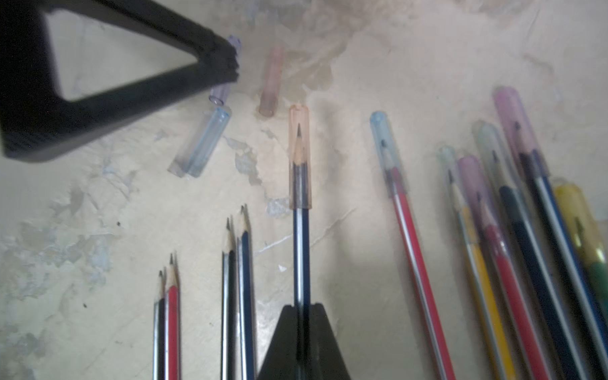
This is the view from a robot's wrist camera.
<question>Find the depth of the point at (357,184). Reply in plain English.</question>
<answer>Relative to the camera, the point at (357,184) sits at a depth of 0.134 m.</answer>
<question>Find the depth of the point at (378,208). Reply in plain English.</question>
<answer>Relative to the camera, the point at (378,208) sits at a depth of 0.129 m.</answer>
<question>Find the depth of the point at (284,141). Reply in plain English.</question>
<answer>Relative to the camera, the point at (284,141) sits at a depth of 0.149 m.</answer>
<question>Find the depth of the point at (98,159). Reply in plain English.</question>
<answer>Relative to the camera, the point at (98,159) sits at a depth of 0.177 m.</answer>
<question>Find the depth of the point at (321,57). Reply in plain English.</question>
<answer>Relative to the camera, the point at (321,57) sits at a depth of 0.156 m.</answer>
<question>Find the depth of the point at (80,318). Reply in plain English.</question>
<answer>Relative to the camera, the point at (80,318) sits at a depth of 0.153 m.</answer>
